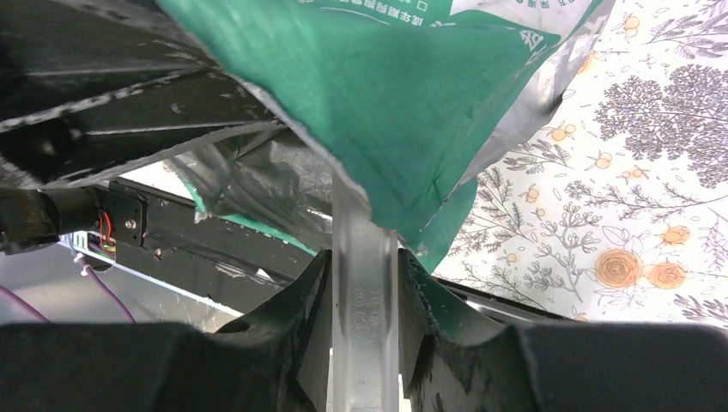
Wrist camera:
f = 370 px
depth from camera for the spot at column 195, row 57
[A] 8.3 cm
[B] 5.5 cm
A
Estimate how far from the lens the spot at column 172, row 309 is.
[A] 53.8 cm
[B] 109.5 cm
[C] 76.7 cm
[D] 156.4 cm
A
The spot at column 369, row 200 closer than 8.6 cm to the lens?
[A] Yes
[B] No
B
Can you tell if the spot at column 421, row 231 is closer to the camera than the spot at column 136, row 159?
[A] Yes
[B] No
B
